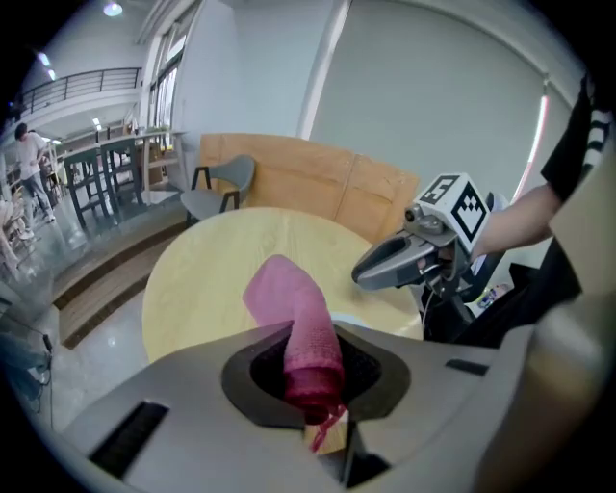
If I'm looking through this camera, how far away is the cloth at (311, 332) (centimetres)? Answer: Close to 7.4 cm.
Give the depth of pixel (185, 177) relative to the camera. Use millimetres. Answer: 1378 mm or so.
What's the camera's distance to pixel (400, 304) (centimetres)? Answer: About 30.8 cm.
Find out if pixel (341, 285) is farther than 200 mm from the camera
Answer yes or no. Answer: Yes.
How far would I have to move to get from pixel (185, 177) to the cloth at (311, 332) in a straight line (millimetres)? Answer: Around 2210 mm, point to point.
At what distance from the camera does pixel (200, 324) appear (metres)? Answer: Estimated at 0.172 m.
